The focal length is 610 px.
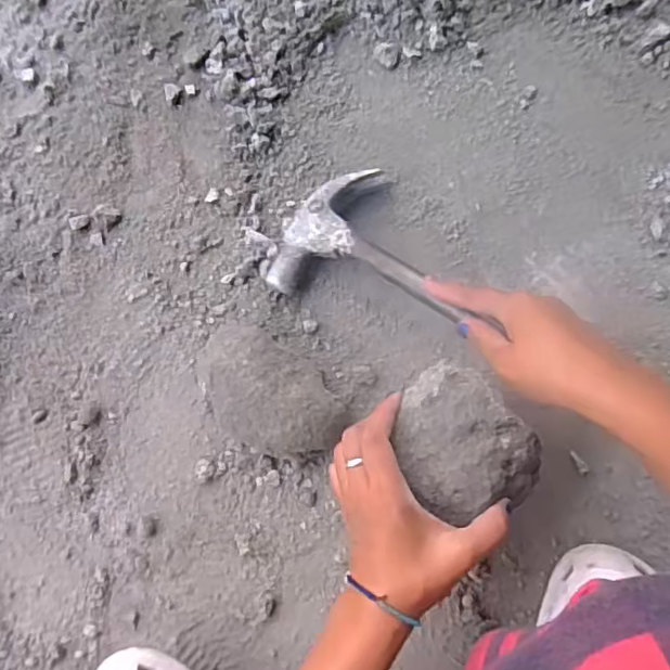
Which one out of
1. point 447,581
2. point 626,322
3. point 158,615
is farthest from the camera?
point 158,615

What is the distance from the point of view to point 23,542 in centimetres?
55.6

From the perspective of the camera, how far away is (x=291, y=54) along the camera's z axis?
1.684 feet

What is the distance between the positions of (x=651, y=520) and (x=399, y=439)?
0.23 meters

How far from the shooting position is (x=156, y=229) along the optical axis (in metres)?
0.54

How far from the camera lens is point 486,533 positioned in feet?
1.21

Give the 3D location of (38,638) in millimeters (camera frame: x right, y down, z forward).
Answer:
(-266, 272, 547)

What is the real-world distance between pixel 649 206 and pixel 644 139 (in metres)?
0.05

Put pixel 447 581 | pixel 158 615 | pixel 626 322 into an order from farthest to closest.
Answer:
pixel 158 615 > pixel 626 322 > pixel 447 581

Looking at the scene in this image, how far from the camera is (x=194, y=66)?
0.53 meters

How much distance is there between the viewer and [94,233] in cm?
54.4

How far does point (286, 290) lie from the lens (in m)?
0.50

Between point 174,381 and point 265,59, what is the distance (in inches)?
11.26

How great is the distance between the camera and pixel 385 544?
0.37 m

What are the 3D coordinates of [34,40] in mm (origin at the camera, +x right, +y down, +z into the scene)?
(-277, -271, 562)

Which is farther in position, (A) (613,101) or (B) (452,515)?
(A) (613,101)

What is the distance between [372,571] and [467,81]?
15.11 inches

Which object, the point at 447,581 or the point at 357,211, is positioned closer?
the point at 447,581

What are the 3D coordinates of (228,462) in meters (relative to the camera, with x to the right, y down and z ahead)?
(-0.091, 0.109, 0.521)

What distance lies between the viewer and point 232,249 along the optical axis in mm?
527

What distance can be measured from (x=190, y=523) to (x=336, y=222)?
11.25 inches

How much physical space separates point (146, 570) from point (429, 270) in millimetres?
358
